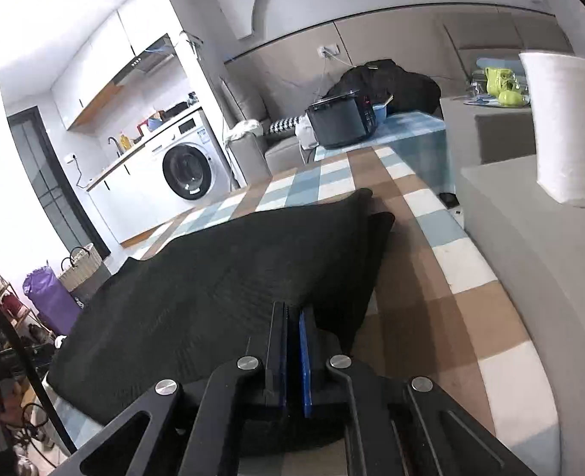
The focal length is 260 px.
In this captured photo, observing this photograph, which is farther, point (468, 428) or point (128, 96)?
point (128, 96)

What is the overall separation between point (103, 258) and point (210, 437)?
3.605 m

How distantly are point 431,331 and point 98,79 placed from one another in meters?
3.311

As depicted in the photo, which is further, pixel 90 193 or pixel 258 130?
pixel 90 193

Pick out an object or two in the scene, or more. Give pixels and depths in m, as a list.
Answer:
- grey sofa [253, 143]: 1.791 m

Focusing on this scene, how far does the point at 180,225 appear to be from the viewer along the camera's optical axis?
2.256ft

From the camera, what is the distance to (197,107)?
6.412 ft

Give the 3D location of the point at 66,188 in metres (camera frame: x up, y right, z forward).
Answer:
(0.632, -2.760, 2.268)

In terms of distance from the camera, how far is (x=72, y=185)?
2306 millimetres

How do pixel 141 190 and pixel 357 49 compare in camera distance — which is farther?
pixel 141 190

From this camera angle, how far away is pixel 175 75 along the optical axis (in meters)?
2.193

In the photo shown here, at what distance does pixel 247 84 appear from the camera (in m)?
2.077

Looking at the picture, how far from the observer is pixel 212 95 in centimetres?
185.6

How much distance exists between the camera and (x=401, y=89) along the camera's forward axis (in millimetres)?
1280

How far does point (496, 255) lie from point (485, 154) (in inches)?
16.58

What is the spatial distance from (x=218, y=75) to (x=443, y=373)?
2.507 m

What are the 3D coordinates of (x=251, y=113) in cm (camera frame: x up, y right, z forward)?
(106.9, -34.9, 205.5)

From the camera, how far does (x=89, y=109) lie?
2.136 meters
